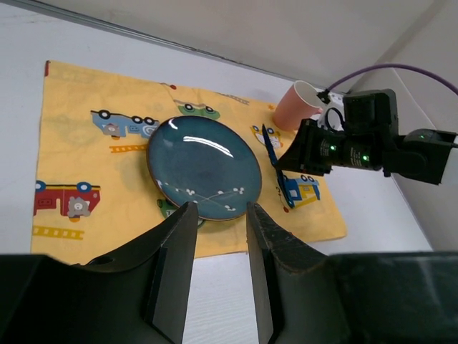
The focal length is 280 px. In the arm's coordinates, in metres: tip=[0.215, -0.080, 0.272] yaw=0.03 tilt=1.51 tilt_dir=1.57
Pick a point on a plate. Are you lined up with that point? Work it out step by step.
Plate: pixel (201, 164)
Where the gripper would land if it went straight down: (130, 300)
Offset right in the image ≈ 0.077 m
Offset up in the image ≈ 0.232 m
Image right, in the arm's axes = (cos(yaw), sin(yaw)) = (cos(0.03), sin(0.03)) = (1.000, 0.030)
Image up, in the arm's axes = (-sin(yaw), cos(yaw)) = (-0.030, 1.000)
Move = offset right × image right + offset up × image up = 0.077 × (1.000, 0.030) + 0.232 × (-0.030, 1.000) = (0.070, 0.234) m
New position = tip + move = (0.215, -0.080) + (0.070, 0.234) = (0.285, 0.154) m
Distance to move = √(0.070² + 0.234²) = 0.244 m
Lined up (within 0.02 m)? 0.244 ≥ 0.02, so no
